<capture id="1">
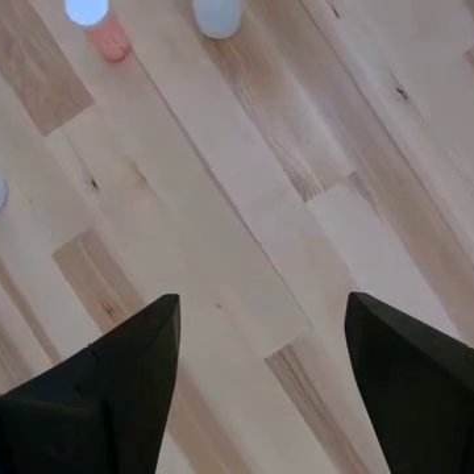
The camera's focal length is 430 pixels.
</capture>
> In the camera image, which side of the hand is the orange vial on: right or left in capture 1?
left
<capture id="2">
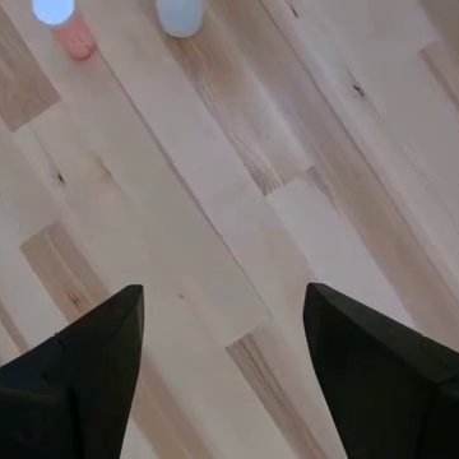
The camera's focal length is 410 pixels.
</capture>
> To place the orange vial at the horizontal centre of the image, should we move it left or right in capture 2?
right
